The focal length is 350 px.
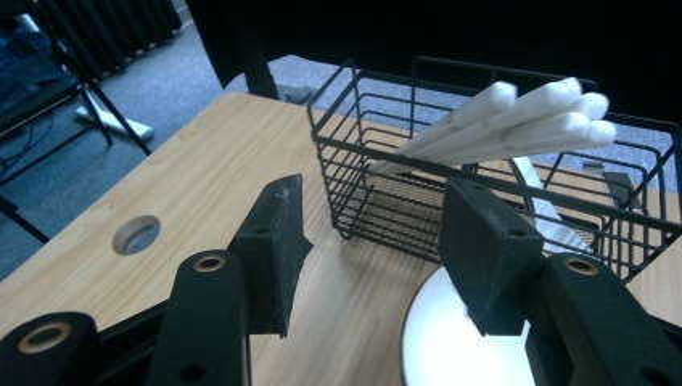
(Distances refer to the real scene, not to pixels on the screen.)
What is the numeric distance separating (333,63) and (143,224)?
1184 mm

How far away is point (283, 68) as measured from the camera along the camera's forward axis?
1.744 meters

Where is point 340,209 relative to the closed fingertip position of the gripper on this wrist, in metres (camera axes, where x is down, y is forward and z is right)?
(0.007, 0.201, -0.010)

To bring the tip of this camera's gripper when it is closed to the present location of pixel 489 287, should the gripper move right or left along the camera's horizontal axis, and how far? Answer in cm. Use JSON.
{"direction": "right", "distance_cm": 2.1}

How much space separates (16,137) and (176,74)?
0.768m

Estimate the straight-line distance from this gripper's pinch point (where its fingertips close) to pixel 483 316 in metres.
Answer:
0.048

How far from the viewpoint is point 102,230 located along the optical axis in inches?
14.45

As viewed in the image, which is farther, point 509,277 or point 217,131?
point 217,131

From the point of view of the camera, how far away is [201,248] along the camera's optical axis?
0.338m

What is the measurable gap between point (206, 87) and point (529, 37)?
1417mm

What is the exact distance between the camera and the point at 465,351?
18.0 centimetres

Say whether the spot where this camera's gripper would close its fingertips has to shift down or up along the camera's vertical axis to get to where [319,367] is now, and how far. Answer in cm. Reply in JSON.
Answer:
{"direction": "down", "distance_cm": 12.1}

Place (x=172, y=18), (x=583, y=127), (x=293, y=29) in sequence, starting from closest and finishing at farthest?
(x=583, y=127) → (x=293, y=29) → (x=172, y=18)

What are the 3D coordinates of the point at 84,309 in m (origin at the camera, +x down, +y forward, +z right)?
(0.103, 0.308, -0.228)

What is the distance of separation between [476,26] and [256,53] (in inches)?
31.43

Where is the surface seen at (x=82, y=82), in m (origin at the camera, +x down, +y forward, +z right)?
(-0.347, 1.083, -0.807)

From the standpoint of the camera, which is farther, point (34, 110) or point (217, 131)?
point (34, 110)

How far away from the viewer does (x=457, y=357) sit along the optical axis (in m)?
0.177

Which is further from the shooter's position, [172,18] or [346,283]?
[172,18]

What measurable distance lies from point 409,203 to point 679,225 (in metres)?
0.205

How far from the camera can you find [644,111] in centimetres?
96.0

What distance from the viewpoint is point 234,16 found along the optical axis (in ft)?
4.052

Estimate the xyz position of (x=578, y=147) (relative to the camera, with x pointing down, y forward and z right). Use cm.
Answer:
(-1.4, 10.7, 7.3)

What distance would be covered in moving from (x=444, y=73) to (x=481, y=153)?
1123 mm

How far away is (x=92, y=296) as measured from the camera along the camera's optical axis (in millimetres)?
316

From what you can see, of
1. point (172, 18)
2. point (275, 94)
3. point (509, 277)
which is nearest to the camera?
point (509, 277)

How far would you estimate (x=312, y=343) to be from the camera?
0.269 m
